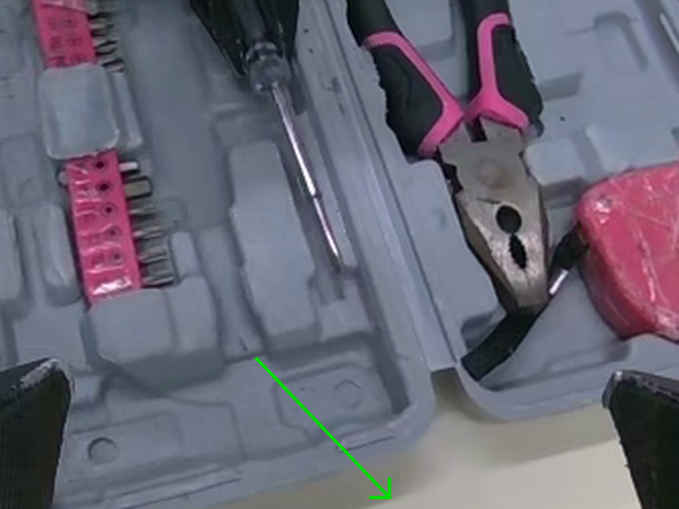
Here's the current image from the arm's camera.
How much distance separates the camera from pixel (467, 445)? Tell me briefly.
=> Around 21.8 centimetres.
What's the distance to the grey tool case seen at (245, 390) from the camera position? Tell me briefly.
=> That's 21.7 centimetres.
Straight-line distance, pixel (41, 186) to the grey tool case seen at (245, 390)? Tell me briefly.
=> About 8.7 centimetres, straight-line.
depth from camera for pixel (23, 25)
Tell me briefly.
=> Its depth is about 25.9 centimetres.
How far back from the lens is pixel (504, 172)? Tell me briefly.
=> Estimated at 24.4 centimetres.
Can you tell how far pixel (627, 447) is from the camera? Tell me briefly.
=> About 10.0 centimetres from the camera.
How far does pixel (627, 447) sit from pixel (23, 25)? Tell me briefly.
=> Best guess: 23.3 centimetres.
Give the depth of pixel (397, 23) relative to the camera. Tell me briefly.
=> It's roughly 26.4 centimetres from the lens.
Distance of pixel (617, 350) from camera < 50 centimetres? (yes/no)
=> Yes
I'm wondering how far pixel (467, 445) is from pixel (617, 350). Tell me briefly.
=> Approximately 5.2 centimetres.
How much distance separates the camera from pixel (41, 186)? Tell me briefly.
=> 23.3 centimetres, roughly.
